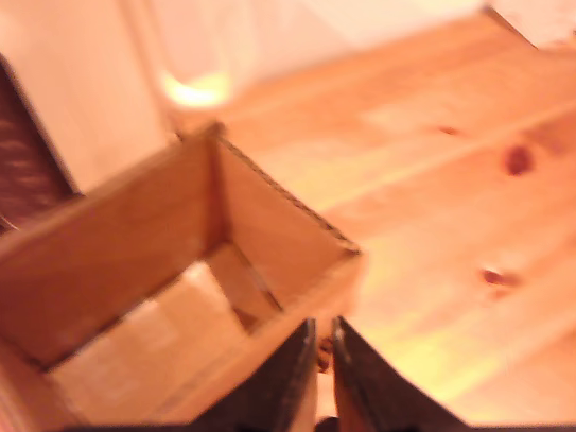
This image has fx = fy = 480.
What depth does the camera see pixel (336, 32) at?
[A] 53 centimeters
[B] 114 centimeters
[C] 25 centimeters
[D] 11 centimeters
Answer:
A
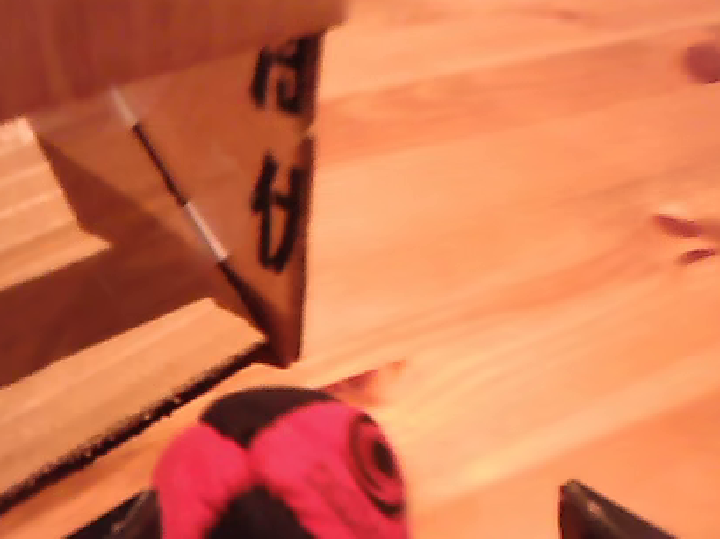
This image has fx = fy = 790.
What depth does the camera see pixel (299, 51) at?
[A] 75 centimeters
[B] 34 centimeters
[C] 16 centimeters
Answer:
C
